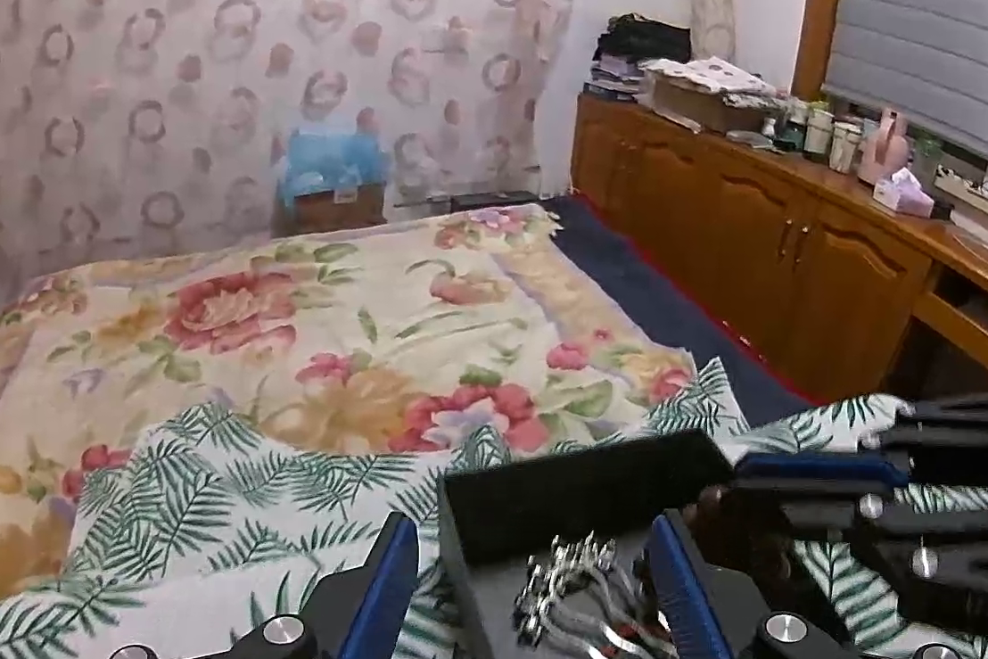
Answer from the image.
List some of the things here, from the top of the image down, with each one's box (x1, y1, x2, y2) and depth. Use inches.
- cardboard box: [652, 74, 767, 134]; 59.2 in
- pink bottle: [857, 109, 911, 185]; 47.8 in
- blue plastic bag: [278, 130, 391, 209]; 65.5 in
- tissue box: [873, 179, 934, 218]; 43.5 in
- cardboard box: [273, 184, 386, 237]; 65.1 in
- wooden cabinet: [774, 202, 931, 400]; 47.3 in

